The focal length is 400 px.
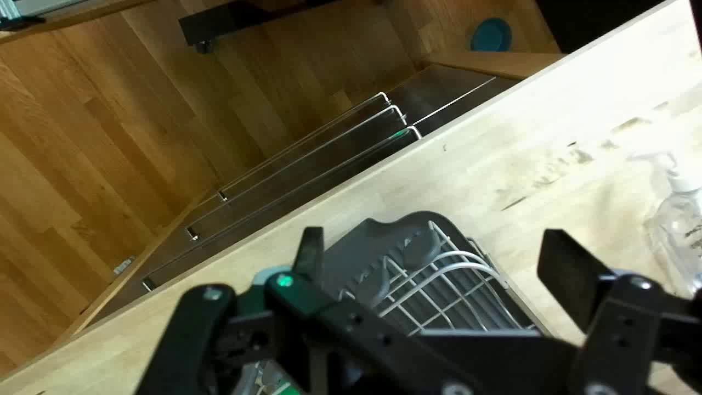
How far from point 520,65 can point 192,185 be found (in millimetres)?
1163

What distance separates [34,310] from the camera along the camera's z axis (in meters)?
1.57

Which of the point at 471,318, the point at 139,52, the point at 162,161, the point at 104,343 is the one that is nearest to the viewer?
the point at 471,318

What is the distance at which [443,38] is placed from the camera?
1289mm

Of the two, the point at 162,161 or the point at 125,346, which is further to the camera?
the point at 162,161

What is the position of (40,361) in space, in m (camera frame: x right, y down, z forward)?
(-0.411, 0.214, 0.528)

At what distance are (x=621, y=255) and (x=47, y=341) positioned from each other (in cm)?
199.4

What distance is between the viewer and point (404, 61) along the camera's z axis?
1.30 m

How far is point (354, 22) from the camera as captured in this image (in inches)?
49.62

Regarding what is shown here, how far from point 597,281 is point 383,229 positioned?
1.038ft

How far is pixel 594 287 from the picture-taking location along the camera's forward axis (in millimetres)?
125

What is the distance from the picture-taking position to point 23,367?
53.8cm

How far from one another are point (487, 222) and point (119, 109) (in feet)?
4.25

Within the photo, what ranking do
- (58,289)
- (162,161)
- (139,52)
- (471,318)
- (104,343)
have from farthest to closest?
(58,289) > (162,161) > (139,52) > (104,343) > (471,318)

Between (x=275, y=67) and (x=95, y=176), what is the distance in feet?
2.42

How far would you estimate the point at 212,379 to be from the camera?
8.3 cm

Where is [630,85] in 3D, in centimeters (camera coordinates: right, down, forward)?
(29.4, -12.0, 42.8)

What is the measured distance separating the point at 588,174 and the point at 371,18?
38.76 inches

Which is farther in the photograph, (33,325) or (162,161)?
(33,325)

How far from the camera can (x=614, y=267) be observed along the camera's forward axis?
507 millimetres

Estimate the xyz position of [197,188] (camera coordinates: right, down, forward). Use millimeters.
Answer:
(-556, -35, 1425)

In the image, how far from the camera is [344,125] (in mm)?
955

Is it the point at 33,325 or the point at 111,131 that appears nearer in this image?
the point at 111,131
